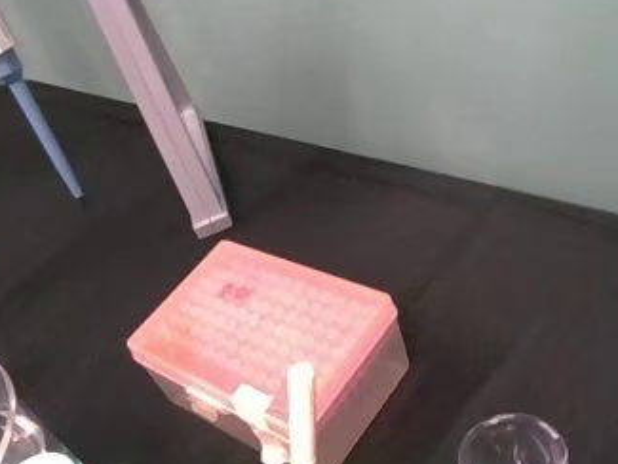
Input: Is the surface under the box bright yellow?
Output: No, the surface under the box is black.
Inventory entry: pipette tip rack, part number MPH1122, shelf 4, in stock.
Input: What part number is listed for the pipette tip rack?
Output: The part number listed is MPH1122.
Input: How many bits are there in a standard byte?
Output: Eight bits
Input: I want to know how far the point located at (301, 459) is from the camera. Use cm.
Output: 15
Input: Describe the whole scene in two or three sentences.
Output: A box with a pinkish-orange lid and a grid of round shapes showing through it sits on a black surface in front of a plain grey-green wall. A slanted grey stand rises behind it, and a blue tapered object is at the upper left. Clear round items are partly visible at the lower corners, and a pale upright rod stands in front of the box.
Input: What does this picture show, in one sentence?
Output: It shows a pink-lidded box on a dark tabletop with some clear round items and a grey stand nearby.
